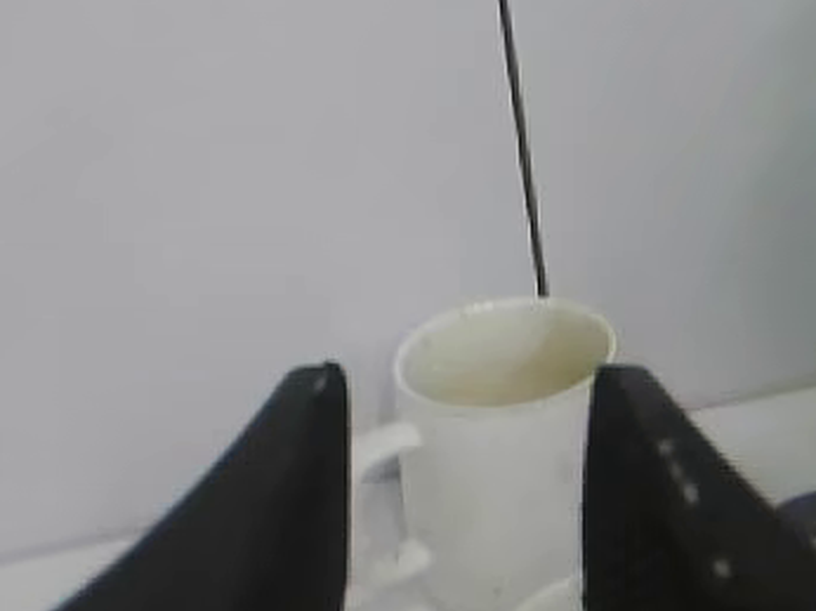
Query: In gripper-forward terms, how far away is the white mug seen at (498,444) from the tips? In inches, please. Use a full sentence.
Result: Looking down the gripper's axis, the fingertips are behind the white mug seen at (498,444) by 8.7 inches.
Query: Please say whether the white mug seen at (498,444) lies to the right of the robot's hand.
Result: yep
